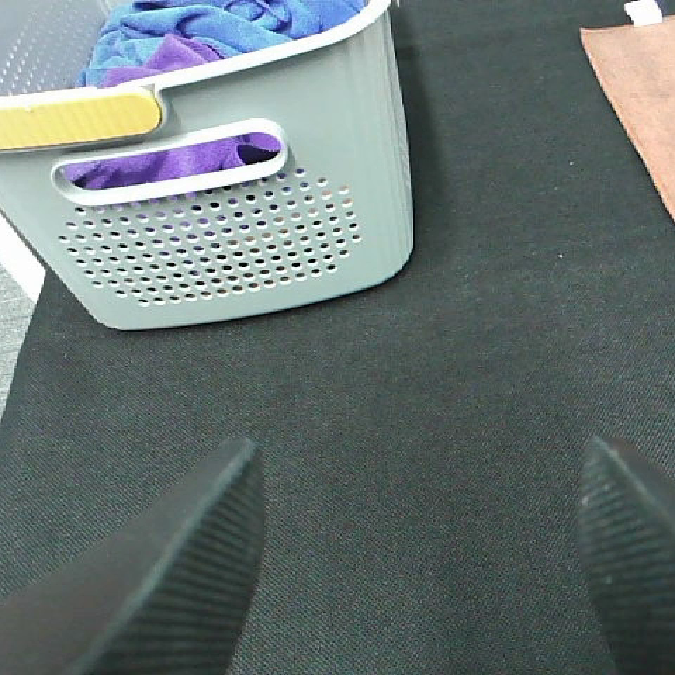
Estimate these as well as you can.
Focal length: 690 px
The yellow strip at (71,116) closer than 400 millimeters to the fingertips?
Yes.
